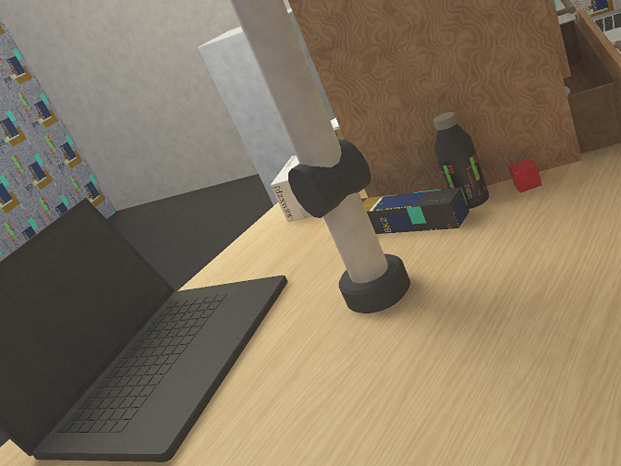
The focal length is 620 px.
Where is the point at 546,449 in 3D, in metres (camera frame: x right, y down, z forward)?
(0.185, 0.170, 0.482)

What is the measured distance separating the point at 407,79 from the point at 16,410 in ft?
2.176

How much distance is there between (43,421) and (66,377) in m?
0.062

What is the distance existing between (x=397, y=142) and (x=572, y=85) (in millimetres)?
416

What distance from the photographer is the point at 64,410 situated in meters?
0.811

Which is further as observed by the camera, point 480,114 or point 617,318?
point 480,114

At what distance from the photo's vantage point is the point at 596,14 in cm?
139.4

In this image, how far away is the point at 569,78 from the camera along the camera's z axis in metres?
1.149

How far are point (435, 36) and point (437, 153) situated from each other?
157 mm

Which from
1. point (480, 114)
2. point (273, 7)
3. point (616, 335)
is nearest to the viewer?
point (616, 335)

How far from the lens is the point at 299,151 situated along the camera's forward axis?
68.2 centimetres

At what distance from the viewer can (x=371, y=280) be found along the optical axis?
74.4 centimetres

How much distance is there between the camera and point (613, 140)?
856mm

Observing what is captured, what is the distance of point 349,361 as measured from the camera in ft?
2.241

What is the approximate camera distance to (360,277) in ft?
2.443

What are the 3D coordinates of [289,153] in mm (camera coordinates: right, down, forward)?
(-95, -368, 2870)

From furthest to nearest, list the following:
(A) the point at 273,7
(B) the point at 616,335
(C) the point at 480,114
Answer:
(C) the point at 480,114 > (A) the point at 273,7 > (B) the point at 616,335

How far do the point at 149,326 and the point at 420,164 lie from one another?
472 mm

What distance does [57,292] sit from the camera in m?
0.874

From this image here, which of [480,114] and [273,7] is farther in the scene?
[480,114]

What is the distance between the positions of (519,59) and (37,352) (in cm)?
74.1

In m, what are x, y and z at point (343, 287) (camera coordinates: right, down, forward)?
(0.040, 0.066, 0.759)
